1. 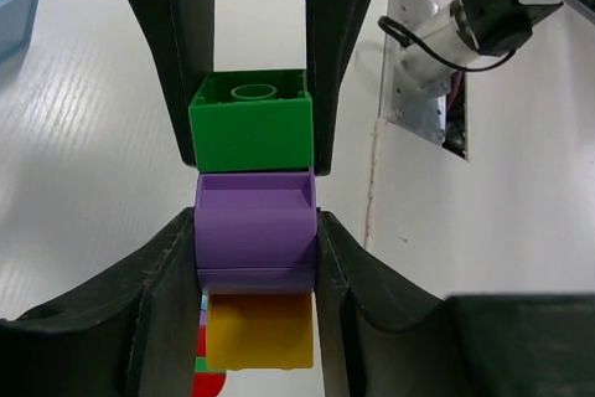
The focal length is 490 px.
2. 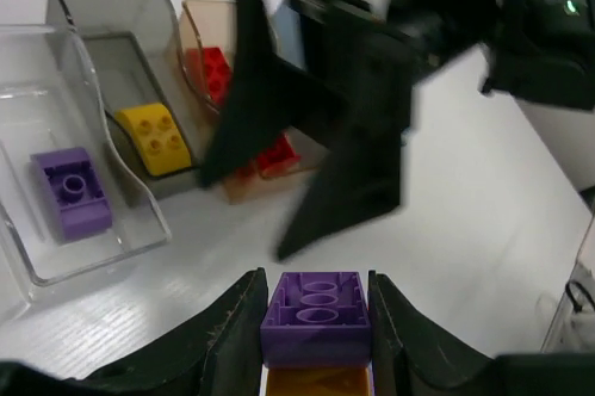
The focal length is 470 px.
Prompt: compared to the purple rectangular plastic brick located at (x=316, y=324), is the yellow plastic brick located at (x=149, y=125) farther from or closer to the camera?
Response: farther

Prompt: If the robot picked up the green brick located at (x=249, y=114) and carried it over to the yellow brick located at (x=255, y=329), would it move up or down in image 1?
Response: down

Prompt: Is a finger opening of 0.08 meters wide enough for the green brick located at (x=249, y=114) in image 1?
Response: Yep.

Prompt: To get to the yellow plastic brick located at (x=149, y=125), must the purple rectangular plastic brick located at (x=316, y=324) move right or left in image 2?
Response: left

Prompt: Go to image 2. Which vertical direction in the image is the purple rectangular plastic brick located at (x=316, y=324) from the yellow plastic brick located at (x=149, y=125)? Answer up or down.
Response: down

